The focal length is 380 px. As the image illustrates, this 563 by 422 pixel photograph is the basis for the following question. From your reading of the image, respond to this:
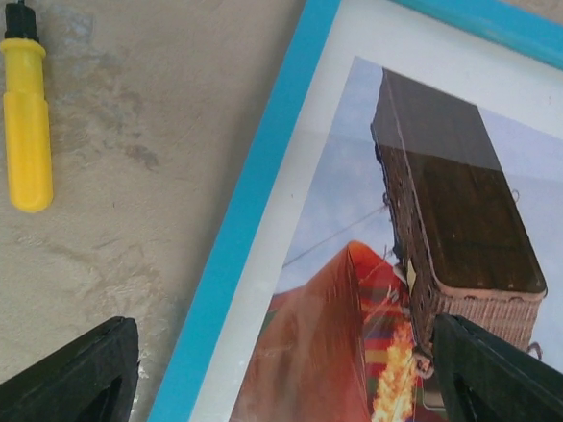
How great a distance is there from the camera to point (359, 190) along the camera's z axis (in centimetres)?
23.9

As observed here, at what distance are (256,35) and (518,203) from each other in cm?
20.9

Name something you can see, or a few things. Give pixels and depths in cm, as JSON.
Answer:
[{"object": "small yellow-handled screwdriver", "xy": [25, 117], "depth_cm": 17.3}, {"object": "white mat", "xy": [424, 40], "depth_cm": 26.4}]

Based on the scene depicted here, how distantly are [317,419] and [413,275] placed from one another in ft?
0.337

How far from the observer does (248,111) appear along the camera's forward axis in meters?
0.231

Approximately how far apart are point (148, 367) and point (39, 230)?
0.091 metres

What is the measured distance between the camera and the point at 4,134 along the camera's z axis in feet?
0.604

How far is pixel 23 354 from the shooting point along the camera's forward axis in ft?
0.599

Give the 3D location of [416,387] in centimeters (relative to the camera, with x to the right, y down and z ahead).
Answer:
(8.2, 10.8, 22.9)

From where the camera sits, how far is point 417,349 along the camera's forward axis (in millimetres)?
231

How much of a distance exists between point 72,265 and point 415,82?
242 millimetres

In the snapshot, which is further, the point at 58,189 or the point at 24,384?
the point at 58,189

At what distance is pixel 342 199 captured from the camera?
23.7cm

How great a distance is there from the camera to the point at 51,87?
0.193 m

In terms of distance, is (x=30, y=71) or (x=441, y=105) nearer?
(x=30, y=71)

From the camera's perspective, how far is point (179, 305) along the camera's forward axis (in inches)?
8.28

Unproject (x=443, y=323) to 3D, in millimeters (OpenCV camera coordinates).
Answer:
(39, 27, 90)

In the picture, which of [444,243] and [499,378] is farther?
[444,243]
